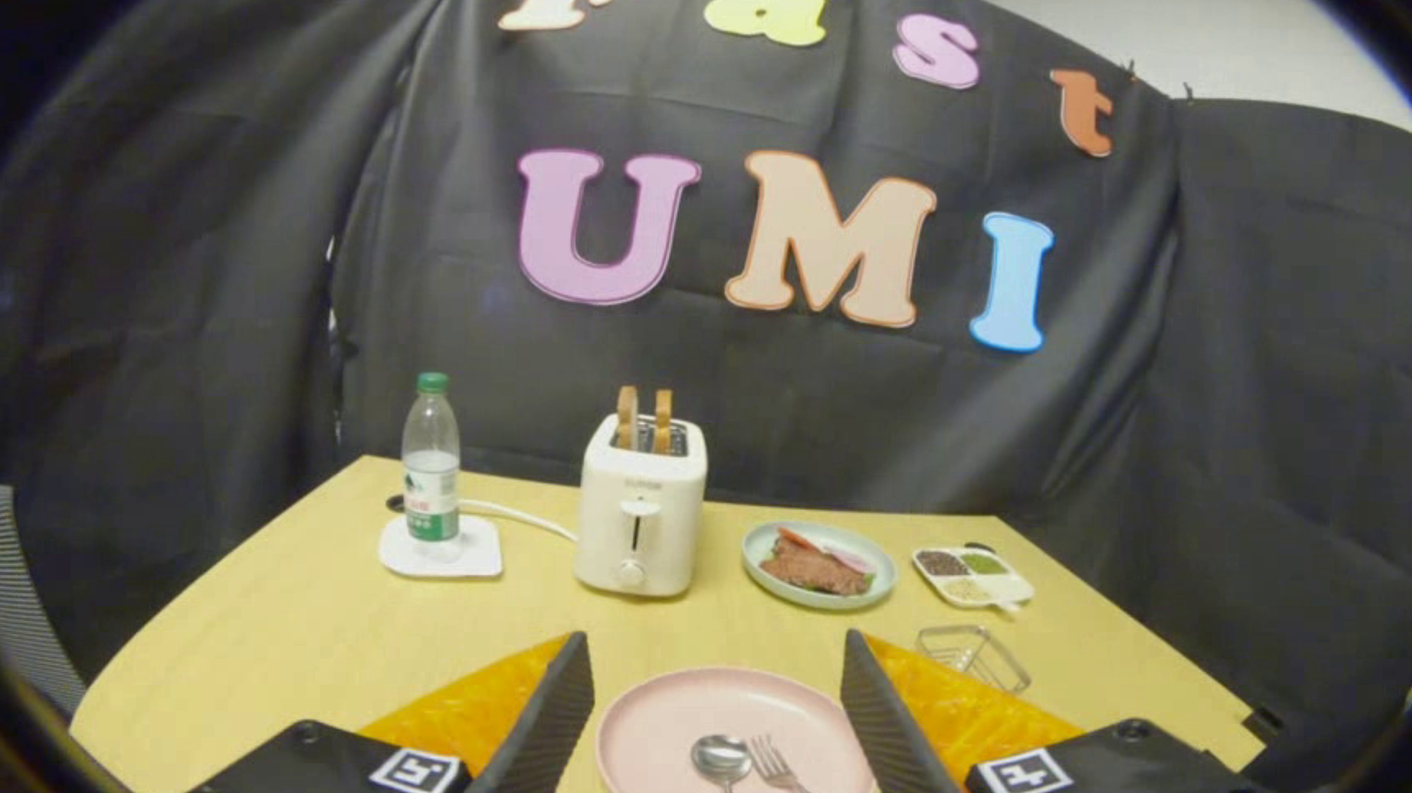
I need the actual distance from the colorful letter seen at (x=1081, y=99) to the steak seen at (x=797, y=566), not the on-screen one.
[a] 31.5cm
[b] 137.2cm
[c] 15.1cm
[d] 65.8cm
[b]
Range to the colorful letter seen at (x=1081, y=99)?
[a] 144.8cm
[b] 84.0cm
[b]
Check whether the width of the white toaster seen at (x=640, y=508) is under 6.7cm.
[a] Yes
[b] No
[b]
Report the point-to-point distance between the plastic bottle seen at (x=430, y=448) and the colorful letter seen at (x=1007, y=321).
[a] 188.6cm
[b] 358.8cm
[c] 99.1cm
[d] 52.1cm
[c]
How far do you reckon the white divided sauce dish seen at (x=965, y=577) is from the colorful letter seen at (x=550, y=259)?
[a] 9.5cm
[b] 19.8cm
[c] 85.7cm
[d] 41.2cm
[c]
